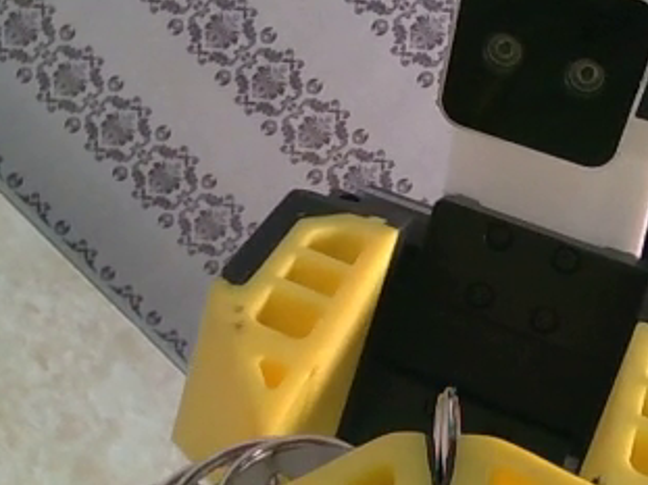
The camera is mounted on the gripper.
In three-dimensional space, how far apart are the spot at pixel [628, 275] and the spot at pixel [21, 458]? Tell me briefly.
~0.448 metres
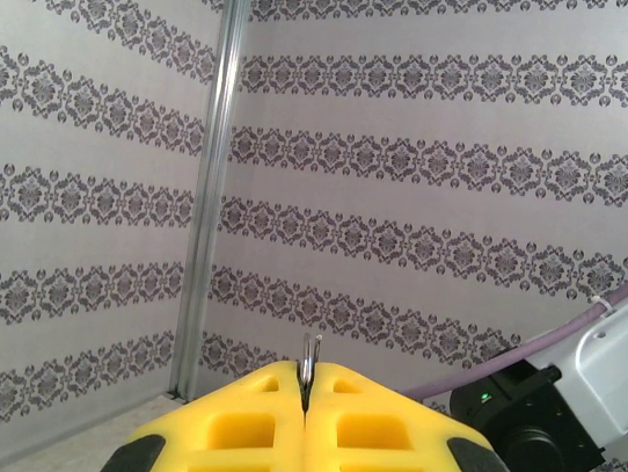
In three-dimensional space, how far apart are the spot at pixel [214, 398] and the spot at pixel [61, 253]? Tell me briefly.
~0.644 metres
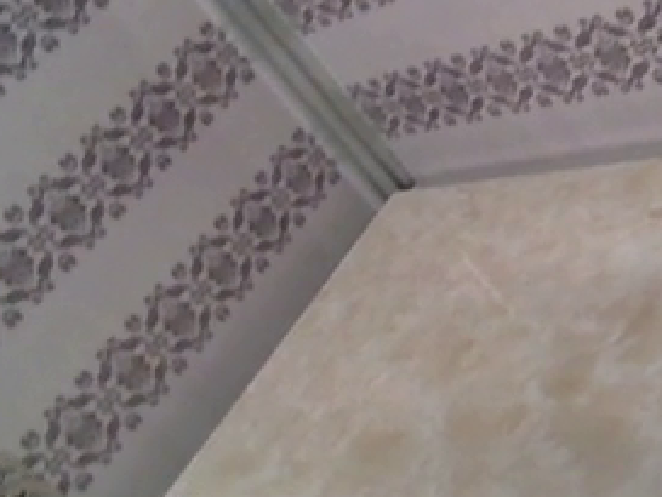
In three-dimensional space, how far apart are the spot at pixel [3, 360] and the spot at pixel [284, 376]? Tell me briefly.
~0.217 metres
